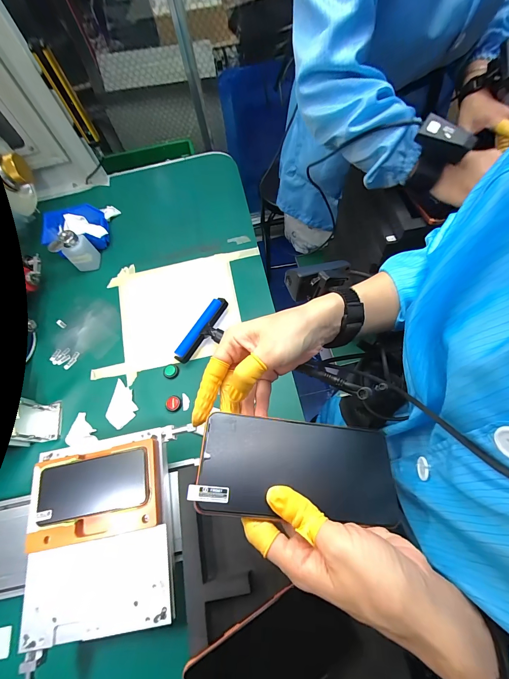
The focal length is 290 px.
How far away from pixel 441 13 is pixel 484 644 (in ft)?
2.219

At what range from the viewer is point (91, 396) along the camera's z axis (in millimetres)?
601

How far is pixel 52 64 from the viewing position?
57.6 cm

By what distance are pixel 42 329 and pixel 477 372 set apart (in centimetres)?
78.7

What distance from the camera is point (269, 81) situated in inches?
38.84

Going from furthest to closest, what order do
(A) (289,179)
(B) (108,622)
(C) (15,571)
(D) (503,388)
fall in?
(A) (289,179), (C) (15,571), (B) (108,622), (D) (503,388)

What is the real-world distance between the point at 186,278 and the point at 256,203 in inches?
35.72

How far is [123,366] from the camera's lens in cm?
62.4

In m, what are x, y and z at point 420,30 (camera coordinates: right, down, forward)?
(0.231, -0.429, 0.407)

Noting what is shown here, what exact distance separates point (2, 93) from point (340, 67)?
0.741 m

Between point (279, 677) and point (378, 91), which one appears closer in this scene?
point (279, 677)

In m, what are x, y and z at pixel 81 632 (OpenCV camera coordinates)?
(-0.215, 0.364, 0.364)

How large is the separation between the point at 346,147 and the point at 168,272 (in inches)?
18.22

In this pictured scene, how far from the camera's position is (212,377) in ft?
0.855

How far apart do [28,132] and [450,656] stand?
109.3 centimetres

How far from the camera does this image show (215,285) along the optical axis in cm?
70.0

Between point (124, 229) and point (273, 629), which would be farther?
point (124, 229)

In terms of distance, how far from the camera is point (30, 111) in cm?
67.8

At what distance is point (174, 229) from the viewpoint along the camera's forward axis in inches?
30.19

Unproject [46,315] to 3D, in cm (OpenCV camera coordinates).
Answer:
(-48.2, -5.5, 67.8)

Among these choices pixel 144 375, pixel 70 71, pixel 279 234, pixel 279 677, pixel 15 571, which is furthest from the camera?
pixel 279 234

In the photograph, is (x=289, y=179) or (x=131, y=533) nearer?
(x=131, y=533)

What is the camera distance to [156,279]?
0.714 m
